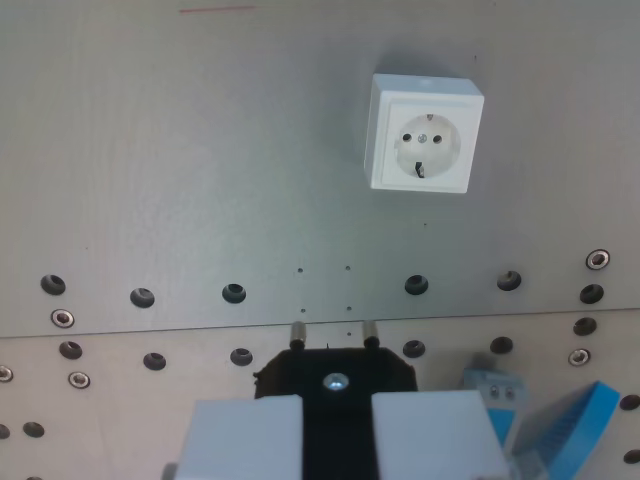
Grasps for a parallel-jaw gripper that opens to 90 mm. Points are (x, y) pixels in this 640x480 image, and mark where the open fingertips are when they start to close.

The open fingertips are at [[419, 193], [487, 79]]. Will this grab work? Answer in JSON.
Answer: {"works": true}

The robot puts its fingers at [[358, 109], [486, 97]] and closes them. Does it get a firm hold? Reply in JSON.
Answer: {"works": true}

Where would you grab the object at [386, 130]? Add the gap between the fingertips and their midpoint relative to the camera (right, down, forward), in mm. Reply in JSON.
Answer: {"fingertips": [[355, 128], [483, 134]], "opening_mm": 80, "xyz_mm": [60, -70, 375]}

